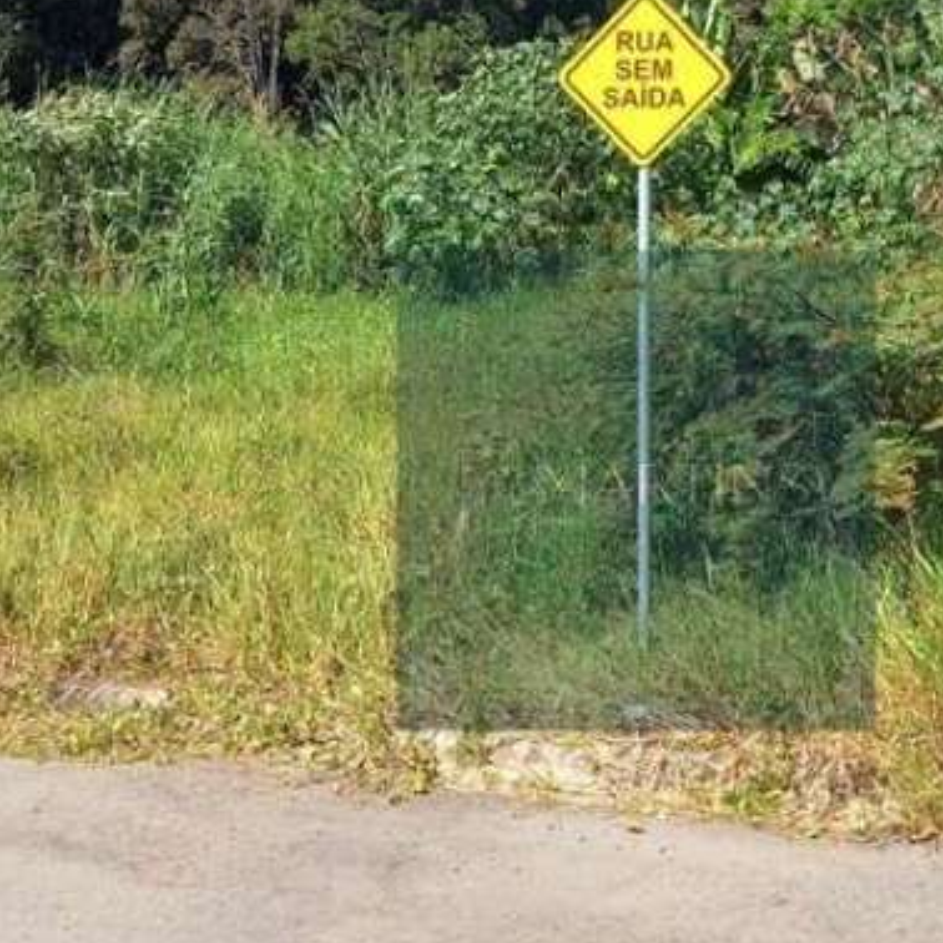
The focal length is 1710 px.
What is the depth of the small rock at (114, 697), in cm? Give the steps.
Edge pixels: (56, 695), (170, 695)
Actual size ≈ 35.4 cm
Size in the image = 170 - 56 = 114 px
Depth = focal length · actual size / size in the image = 1710 · 35.4 / 114 = 531.0 cm
